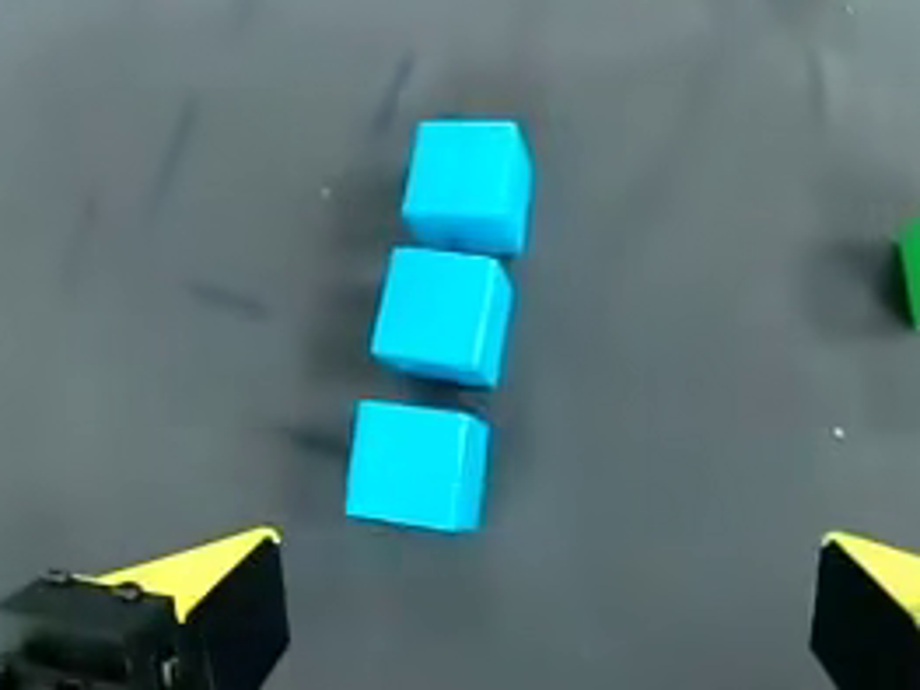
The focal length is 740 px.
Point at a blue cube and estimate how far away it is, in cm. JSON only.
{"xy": [418, 460], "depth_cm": 18.0}
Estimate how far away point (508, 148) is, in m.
0.206
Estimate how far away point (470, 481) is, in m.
0.188
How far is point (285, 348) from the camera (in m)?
0.225
